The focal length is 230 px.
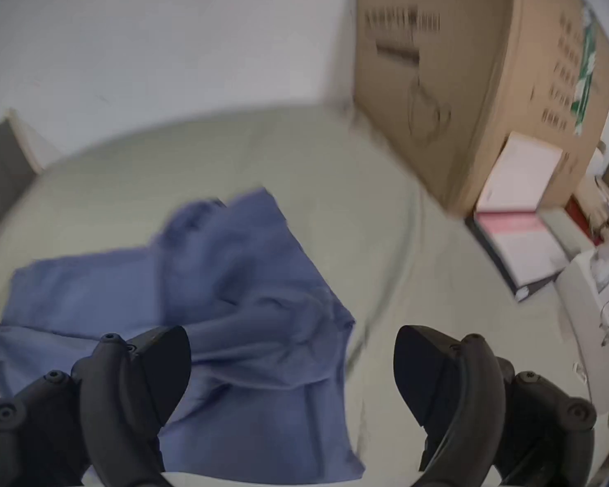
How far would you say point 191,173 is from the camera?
41.6cm

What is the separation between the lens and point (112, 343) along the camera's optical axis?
58mm

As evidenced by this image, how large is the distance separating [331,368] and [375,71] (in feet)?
2.247

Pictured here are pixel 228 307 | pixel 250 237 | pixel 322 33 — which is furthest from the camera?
pixel 322 33

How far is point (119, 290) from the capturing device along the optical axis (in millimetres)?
241

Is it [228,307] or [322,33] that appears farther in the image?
[322,33]

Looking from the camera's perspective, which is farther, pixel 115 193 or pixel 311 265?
pixel 115 193

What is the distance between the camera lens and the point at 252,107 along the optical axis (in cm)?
66.5

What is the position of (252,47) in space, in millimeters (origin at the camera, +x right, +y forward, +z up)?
(-155, 547, 616)

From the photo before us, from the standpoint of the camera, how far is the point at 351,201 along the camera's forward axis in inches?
14.21

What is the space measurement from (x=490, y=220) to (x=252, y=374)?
0.430 metres

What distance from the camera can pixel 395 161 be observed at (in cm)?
44.7

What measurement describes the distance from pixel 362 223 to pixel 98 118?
1.022 meters

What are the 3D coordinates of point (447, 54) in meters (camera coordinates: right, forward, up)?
(0.239, 0.245, 0.297)

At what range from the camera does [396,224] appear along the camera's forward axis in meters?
0.330

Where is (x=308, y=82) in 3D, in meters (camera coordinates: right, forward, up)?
(0.021, 0.672, 0.547)

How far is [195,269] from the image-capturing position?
0.825 ft

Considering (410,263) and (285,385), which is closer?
(285,385)

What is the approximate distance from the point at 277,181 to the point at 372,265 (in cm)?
21.7

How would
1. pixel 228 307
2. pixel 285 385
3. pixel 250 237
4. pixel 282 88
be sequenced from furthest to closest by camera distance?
1. pixel 282 88
2. pixel 250 237
3. pixel 228 307
4. pixel 285 385

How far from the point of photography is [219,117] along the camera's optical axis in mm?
619

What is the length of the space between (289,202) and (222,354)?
24.0cm

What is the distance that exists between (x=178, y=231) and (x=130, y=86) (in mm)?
737
